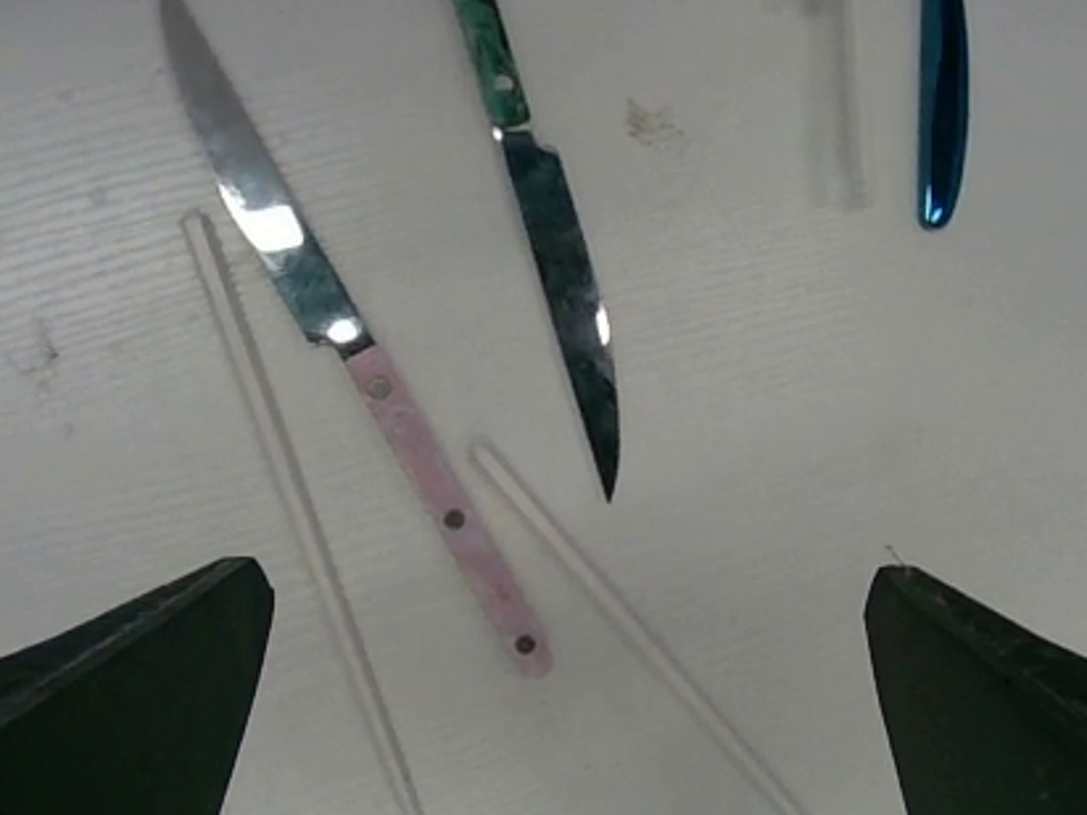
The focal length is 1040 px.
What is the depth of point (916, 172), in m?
0.353
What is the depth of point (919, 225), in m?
0.354
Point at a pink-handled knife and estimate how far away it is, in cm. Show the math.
Location: (259, 201)
Edge pixels: (161, 28), (536, 673)
Apparent size = sqrt((536 - 161)^2 + (673 - 28)^2) = 746 px
Physical size: about 22.1 cm
Depth = focal length * physical size / apparent size = 1040 * 22.1 / 746 = 30.8 cm
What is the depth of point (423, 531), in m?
0.320
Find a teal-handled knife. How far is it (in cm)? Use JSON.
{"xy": [536, 167], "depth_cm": 31.9}
